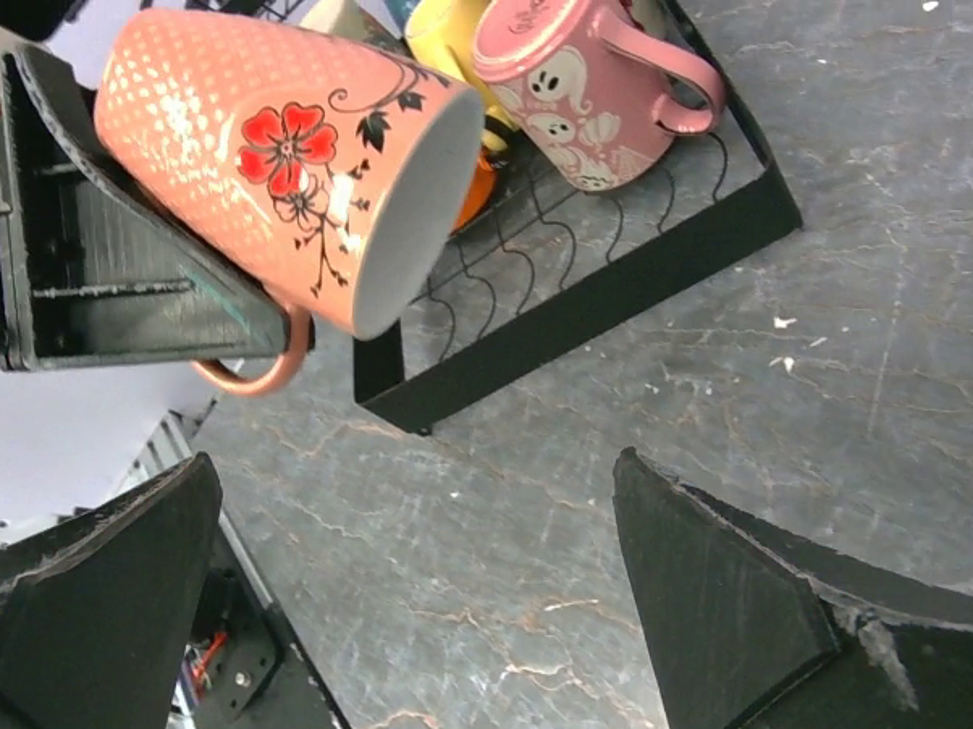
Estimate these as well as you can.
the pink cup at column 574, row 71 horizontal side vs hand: right
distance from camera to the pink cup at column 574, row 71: 38.6 centimeters
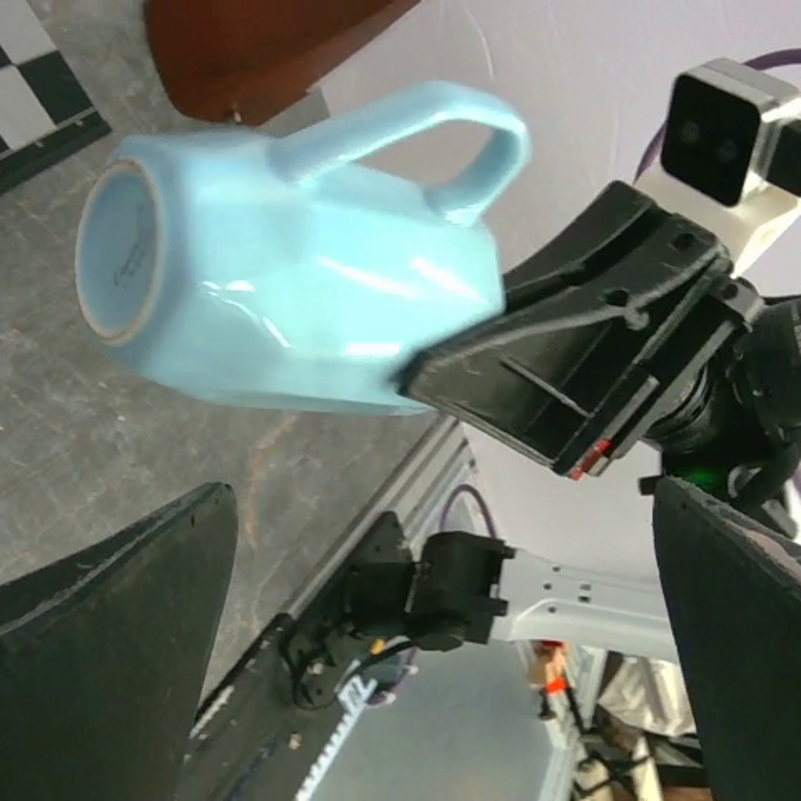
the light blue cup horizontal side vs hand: left
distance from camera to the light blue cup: 18.1 centimeters
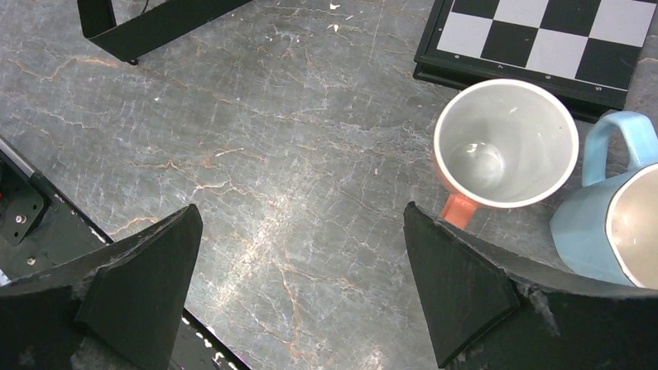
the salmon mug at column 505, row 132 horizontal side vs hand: right
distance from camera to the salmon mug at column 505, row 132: 28.0 centimeters
